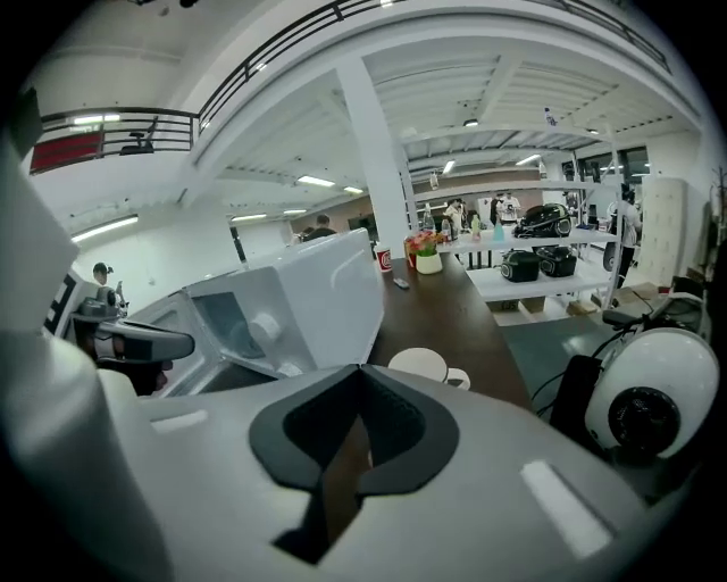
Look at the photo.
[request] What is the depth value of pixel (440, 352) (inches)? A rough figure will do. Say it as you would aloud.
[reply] Twelve inches.
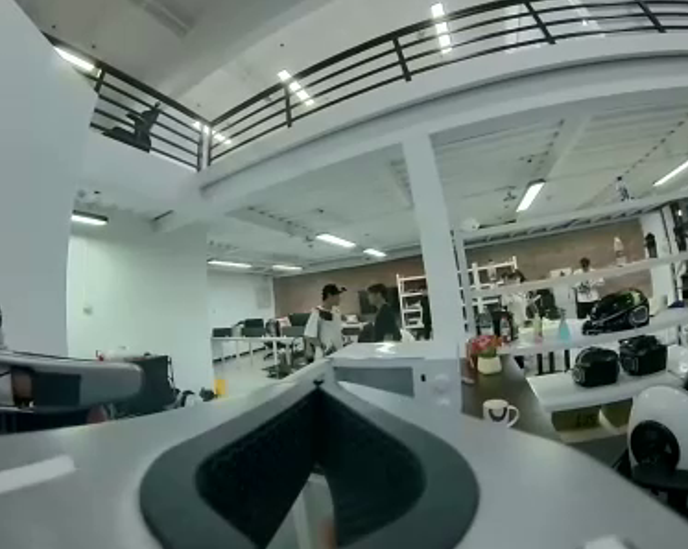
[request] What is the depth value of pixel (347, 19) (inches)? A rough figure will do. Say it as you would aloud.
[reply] One hundred forty-two inches.
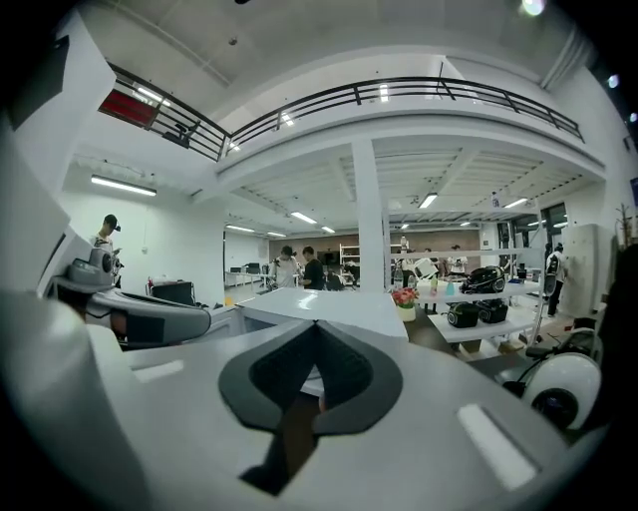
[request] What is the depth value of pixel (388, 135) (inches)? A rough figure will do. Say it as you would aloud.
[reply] Forty-six inches.
